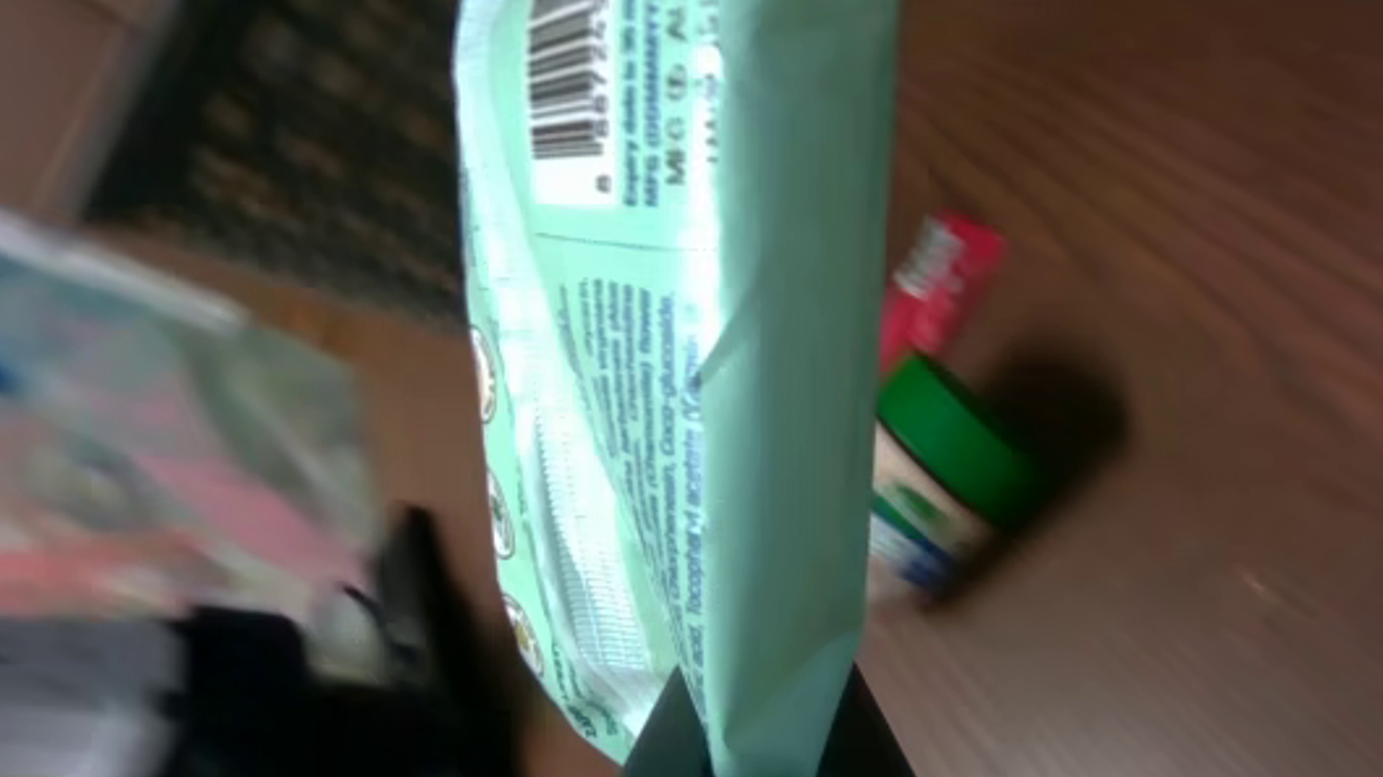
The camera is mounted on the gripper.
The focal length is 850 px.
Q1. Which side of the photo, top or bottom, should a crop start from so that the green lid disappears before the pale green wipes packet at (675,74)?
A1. bottom

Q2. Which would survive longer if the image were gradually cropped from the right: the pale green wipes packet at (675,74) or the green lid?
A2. the pale green wipes packet

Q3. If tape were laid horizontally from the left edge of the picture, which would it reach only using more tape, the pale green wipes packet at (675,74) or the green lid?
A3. the green lid

